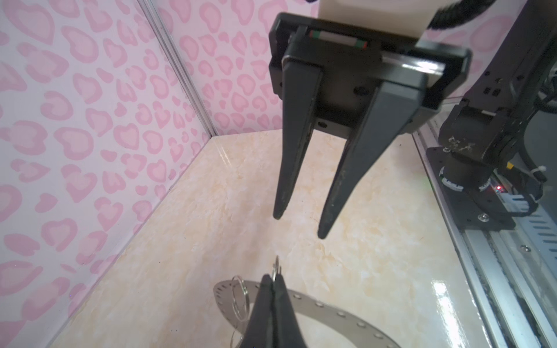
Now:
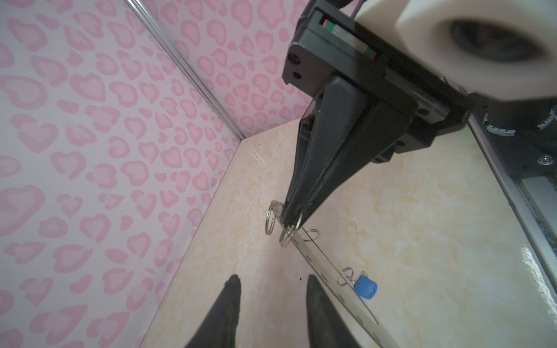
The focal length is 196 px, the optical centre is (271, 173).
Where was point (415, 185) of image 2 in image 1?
[381, 218]
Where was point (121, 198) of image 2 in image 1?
[47, 170]
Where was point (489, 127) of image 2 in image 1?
[444, 180]
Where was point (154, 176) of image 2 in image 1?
[99, 152]
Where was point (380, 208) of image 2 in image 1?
[348, 235]
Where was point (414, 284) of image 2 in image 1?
[374, 316]
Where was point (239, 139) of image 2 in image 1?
[210, 135]
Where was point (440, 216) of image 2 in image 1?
[400, 252]
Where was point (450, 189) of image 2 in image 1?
[410, 228]
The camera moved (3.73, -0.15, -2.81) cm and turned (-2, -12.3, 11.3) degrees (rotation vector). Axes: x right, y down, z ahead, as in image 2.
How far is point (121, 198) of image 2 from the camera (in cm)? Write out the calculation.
In image 1: (47, 170)
Lens distortion: small
With the camera's turn undone = (47, 170) rotated by (2, 12.3, -11.3) degrees = (128, 197)
Disparity in x = 128 - 121 = 7 px, too small to triangulate
Depth ~ 53.2 cm
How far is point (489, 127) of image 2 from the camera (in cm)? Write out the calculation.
In image 1: (444, 180)
Lens distortion: small
With the camera's turn undone = (444, 180) rotated by (2, 12.3, -11.3) degrees = (535, 126)
Disparity in x = 535 - 489 = 46 px
Pixels from centre = 535 - 271 = 264 px
Depth = (focal length * move right - pixels from centre * move ahead) / disparity = (196 * 3.73 - 264 * (-2.81)) / 46 = (731.08 - (-741.84)) / 46 = 1472.92 / 46 = 32.0 cm
